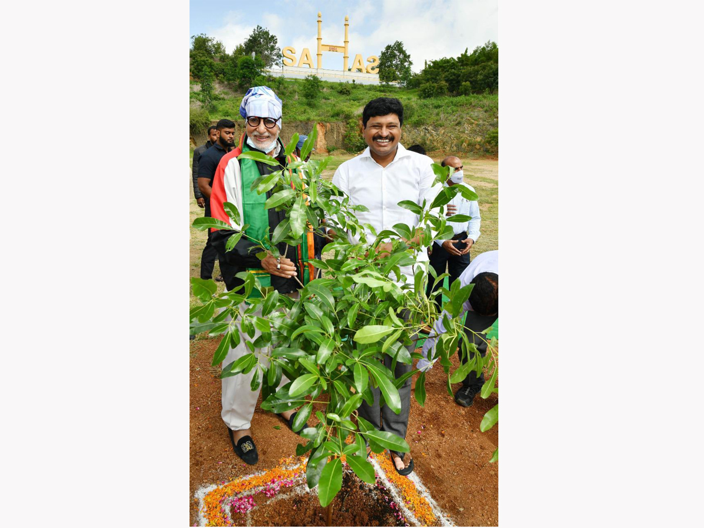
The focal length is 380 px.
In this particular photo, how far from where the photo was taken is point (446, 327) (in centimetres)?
102

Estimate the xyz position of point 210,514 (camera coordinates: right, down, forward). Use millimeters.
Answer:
(-626, 1112, 1696)

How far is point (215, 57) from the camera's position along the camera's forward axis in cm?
2027

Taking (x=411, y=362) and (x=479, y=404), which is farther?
(x=479, y=404)

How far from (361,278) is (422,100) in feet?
58.9

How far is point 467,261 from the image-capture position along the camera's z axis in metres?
3.16

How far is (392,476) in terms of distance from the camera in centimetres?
192

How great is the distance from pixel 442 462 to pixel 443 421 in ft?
1.07

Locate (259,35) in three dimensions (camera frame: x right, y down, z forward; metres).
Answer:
(-5.31, -13.12, 21.97)

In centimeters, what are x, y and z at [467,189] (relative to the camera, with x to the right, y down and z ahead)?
(32, -20, 105)

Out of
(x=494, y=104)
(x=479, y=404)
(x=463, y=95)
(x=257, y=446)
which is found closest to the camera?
(x=257, y=446)

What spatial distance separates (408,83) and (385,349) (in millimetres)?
20621

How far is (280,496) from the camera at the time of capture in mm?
1762

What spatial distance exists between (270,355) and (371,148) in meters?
1.29

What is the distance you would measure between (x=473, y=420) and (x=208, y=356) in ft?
6.50

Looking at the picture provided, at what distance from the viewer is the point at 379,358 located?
1.15 meters

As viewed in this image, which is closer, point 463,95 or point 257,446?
point 257,446

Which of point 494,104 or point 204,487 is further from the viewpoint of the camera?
point 494,104

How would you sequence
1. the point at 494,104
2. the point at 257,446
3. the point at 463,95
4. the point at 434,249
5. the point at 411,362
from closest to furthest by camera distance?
1. the point at 411,362
2. the point at 257,446
3. the point at 434,249
4. the point at 494,104
5. the point at 463,95

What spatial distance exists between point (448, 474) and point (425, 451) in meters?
0.18

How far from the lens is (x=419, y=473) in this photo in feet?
6.49

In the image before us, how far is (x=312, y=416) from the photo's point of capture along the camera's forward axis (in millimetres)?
2371

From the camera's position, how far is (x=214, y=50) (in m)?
20.1
